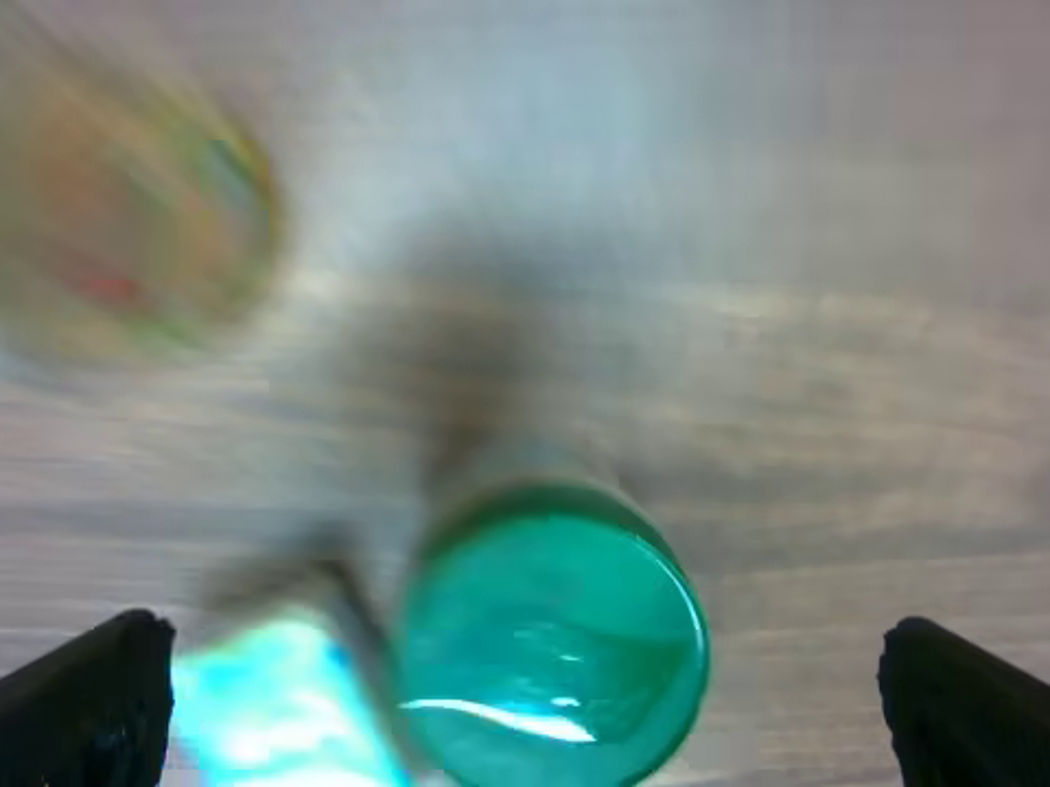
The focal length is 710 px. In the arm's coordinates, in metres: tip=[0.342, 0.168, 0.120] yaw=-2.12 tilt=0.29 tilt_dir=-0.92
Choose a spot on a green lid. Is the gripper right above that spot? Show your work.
Green lid: at (552, 656)
Spot straight below the gripper: (518, 535)
Gap right in the image ≈ 0.006 m
Gap up in the image ≈ -0.025 m
Image right, in the arm's axes = (cos(yaw), sin(yaw)) = (cos(-2.12), sin(-2.12)) = (-0.522, -0.853)
Image up, in the arm's axes = (-sin(yaw), cos(yaw)) = (0.853, -0.522)
Move = gap right × image right + gap up × image up = 0.006 × (-0.522, -0.853) + (-0.025) × (0.853, -0.522) = (-0.024, 0.008) m
Goal = tip + move = (0.342, 0.168) + (-0.024, 0.008) = (0.318, 0.176) m
Distance to move = √((-0.024)² + 0.008²) = 0.025 m
Lined up (within 0.02 m)? 0.025 ≥ 0.02, so no
